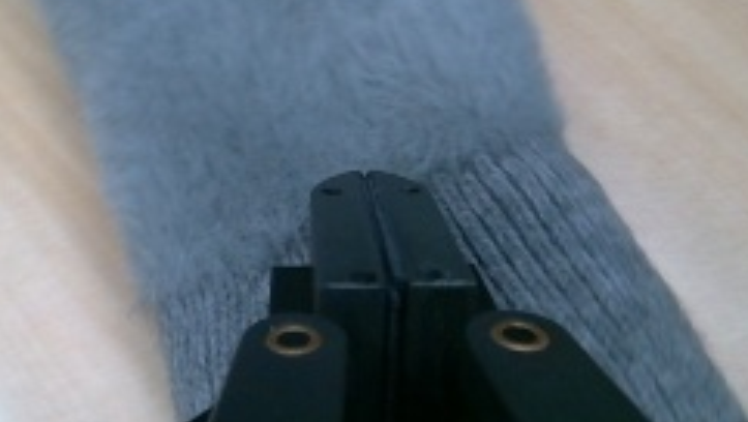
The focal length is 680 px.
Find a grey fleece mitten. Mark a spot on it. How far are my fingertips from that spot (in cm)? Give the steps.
Where the fingertips would meet: at (359, 218), depth ≈ 11.2 cm
Grey fleece mitten: at (290, 26), depth ≈ 12.7 cm
Ahead = object depth − fingertip depth = 12.7 − 11.2 = 1.5 cm
Right of the fingertips ≈ -1.2 cm
Down from the fingertips ≈ -3.5 cm
Distance = √(ahead² + right² + down²) = √(1.5² + (-1.2)² + (-3.5)²) = 4.0 cm
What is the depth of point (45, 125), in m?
0.144
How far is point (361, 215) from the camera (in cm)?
8.9
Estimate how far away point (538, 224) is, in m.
0.106
